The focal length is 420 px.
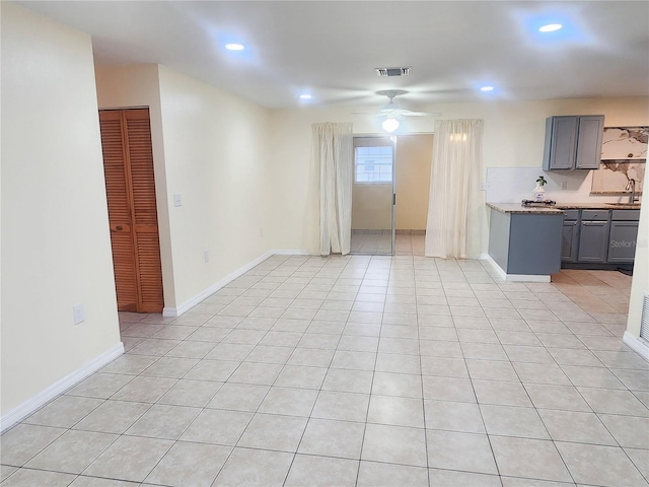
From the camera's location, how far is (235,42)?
3049mm

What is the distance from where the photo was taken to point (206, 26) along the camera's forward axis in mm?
2723

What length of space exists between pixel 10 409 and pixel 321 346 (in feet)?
6.61

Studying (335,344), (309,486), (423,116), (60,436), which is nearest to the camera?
(309,486)

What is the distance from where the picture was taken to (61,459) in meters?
2.07

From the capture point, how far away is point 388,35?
9.48ft

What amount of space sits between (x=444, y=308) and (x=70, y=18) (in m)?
3.82

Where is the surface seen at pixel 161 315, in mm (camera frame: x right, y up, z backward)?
(-1628, -715, -4164)

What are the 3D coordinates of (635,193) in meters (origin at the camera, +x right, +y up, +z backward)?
(4.40, 0.71, -5.89)

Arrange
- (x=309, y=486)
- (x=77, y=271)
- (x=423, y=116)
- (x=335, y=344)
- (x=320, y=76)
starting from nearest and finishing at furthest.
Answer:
(x=309, y=486), (x=77, y=271), (x=335, y=344), (x=320, y=76), (x=423, y=116)

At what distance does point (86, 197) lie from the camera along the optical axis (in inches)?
114

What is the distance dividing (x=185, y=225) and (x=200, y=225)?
0.31 m

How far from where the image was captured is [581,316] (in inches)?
157

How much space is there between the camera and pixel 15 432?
7.49 ft

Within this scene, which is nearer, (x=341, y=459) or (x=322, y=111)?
(x=341, y=459)

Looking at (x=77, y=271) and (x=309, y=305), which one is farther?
(x=309, y=305)

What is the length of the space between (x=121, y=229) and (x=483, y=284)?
411 centimetres

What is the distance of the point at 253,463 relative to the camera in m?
2.02

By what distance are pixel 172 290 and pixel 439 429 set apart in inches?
111

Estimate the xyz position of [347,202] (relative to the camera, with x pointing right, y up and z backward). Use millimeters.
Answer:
(366, 659, -6680)

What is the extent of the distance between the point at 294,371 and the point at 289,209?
4.27m

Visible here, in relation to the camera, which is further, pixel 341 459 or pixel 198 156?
pixel 198 156

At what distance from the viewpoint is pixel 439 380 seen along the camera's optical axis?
2.79 metres
